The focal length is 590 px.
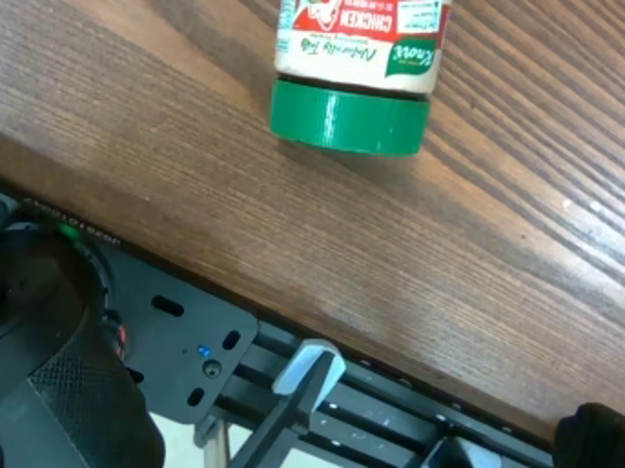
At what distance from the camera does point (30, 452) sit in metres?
0.129

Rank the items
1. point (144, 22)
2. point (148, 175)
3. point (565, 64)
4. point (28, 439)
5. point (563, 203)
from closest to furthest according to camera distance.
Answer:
1. point (28, 439)
2. point (144, 22)
3. point (148, 175)
4. point (565, 64)
5. point (563, 203)

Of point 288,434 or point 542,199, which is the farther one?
point 542,199

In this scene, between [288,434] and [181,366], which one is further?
[288,434]

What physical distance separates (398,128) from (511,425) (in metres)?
0.217

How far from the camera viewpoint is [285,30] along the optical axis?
22.6 cm

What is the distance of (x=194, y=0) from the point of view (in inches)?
10.18

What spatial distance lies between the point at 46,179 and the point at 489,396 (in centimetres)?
27.5

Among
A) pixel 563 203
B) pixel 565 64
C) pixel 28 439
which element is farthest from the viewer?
pixel 563 203

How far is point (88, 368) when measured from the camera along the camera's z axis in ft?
0.468

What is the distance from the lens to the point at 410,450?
33.8cm

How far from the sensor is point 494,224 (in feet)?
1.059

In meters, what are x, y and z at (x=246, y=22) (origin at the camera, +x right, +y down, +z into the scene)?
(-0.030, -0.096, 0.266)

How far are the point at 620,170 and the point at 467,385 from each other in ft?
0.486

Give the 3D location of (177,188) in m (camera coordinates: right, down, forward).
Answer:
(-0.065, -0.022, 0.284)

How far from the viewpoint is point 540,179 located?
1.047ft

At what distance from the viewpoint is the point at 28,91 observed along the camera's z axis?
0.843 ft

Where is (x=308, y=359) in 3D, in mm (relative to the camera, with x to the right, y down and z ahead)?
(-2, 64, 302)

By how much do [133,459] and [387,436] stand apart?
0.689ft

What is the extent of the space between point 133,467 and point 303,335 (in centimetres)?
16.1

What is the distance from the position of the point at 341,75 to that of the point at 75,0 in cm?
12.5

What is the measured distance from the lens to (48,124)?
26.3 centimetres

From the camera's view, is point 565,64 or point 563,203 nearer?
point 565,64
